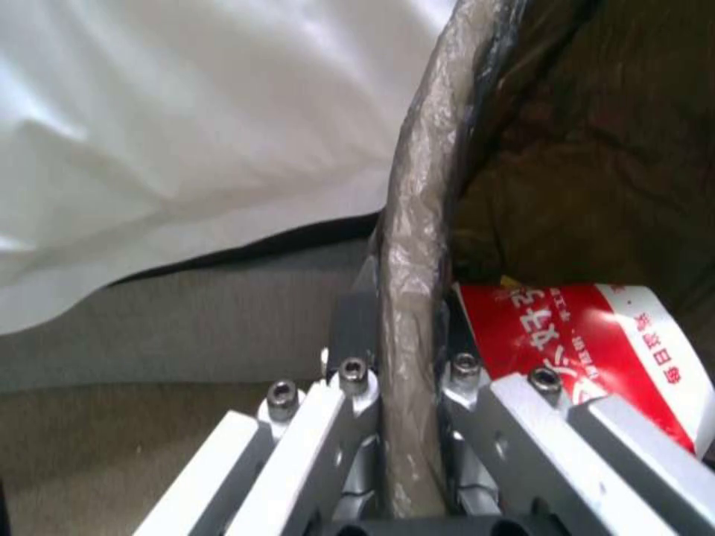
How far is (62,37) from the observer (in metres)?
0.178

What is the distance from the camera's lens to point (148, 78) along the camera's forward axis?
0.202 metres

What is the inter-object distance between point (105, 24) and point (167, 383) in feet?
1.267

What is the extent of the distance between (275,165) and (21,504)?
1.401 feet

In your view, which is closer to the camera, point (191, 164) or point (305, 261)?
point (191, 164)

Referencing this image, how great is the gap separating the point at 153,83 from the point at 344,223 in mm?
188

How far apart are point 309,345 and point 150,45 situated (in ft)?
1.007

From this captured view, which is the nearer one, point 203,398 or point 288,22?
point 288,22

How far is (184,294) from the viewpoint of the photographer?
380 mm

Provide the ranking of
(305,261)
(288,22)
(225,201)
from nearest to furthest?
(288,22), (225,201), (305,261)

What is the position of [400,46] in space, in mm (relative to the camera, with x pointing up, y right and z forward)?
(109, 28, 234)

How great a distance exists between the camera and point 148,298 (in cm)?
38.0

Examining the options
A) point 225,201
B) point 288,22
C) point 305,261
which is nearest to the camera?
point 288,22

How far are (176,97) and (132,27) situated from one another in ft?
0.108

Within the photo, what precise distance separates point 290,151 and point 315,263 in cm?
13.4

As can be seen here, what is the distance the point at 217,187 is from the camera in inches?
9.99

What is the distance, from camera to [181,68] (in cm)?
20.3

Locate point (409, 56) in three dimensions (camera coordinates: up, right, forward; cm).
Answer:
(10.6, 3.5, 24.0)

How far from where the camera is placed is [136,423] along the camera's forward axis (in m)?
0.456

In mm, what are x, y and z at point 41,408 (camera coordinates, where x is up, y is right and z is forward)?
(-130, -398, 453)

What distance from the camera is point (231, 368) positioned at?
462mm

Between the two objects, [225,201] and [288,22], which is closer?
[288,22]

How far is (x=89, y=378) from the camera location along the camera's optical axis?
1.498 feet
